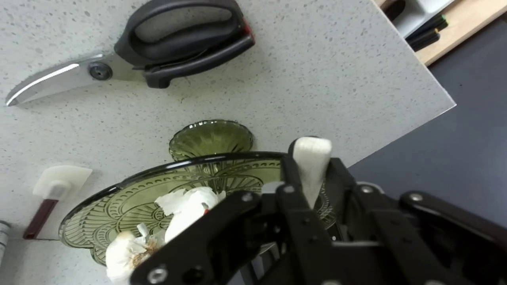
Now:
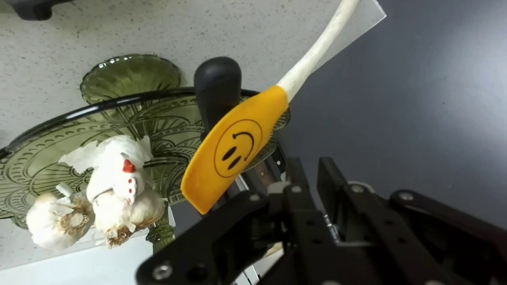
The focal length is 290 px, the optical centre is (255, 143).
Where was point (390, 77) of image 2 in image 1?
[462, 165]
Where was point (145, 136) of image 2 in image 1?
[223, 191]
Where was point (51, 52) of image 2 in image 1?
[157, 112]
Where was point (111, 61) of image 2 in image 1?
[200, 123]
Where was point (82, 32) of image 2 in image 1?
[185, 99]
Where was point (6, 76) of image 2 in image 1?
[119, 127]
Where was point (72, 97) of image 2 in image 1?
[160, 150]
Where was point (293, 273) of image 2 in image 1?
on the gripper
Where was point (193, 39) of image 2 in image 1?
[270, 111]
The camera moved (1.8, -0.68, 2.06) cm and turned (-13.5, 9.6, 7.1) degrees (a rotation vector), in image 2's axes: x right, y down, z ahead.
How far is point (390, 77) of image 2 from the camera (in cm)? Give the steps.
Same point in image 1: (462, 165)
Lens distortion: small
Without the rotation = (462, 165) rotated by (13.5, -9.6, -7.1) degrees = (396, 76)
Parallax in x = 396 - 390 = 6 px, too small to triangulate
Depth ≈ 42.2 cm
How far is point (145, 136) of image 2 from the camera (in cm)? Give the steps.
Same point in image 1: (223, 191)
Lens distortion: small
Without the rotation = (223, 191) rotated by (13.5, -9.6, -7.1) degrees = (175, 129)
Parallax in x = 175 - 145 = 30 px
Pixels from centre = 175 - 255 = -80 px
Depth = (focal length · move right - pixels from centre · move ahead) / parallax = (290 · 1.8 - (-80) · 2.06) / 30 = (522 - (-164.8)) / 30 = 686.8 / 30 = 22.9 cm
